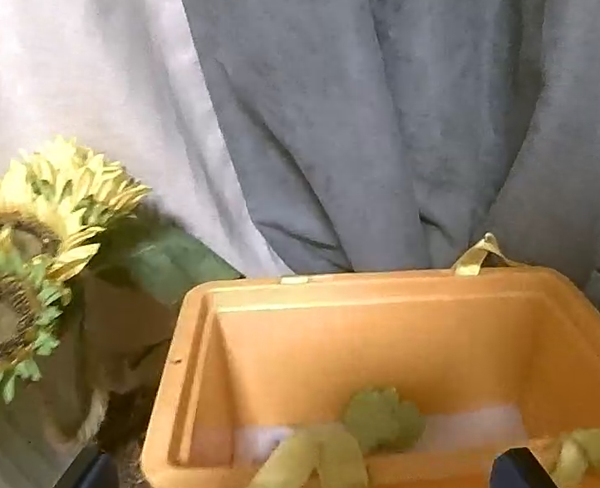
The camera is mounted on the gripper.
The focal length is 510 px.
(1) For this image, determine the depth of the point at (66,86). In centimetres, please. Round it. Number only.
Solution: 35
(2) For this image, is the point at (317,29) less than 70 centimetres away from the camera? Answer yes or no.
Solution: yes
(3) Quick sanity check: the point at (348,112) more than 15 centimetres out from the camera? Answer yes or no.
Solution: yes
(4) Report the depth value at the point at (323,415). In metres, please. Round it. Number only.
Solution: 0.42
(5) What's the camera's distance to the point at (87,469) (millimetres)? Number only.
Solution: 90
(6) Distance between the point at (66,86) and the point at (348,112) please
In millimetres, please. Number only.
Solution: 212
